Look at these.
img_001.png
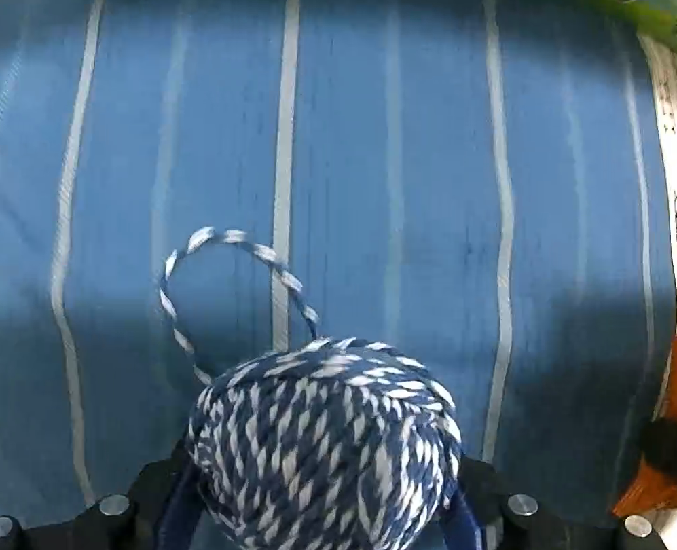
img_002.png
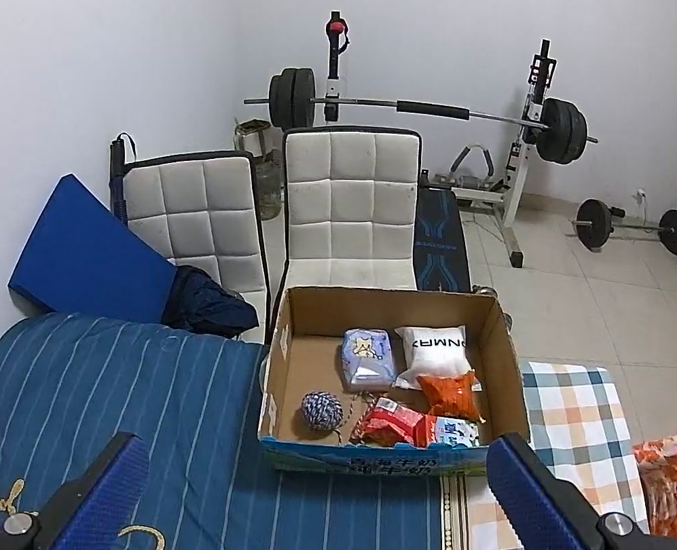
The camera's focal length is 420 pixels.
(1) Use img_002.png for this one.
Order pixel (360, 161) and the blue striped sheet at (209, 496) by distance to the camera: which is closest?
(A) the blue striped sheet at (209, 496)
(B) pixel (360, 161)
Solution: A
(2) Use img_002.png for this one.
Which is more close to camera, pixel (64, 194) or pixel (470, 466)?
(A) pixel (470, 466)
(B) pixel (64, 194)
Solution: A
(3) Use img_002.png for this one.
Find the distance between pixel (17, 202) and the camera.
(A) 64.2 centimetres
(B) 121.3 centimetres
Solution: A
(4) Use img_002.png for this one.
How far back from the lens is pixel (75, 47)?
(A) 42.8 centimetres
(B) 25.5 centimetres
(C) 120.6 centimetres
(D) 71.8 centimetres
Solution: D
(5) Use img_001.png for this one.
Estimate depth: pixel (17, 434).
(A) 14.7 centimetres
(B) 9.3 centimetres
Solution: B
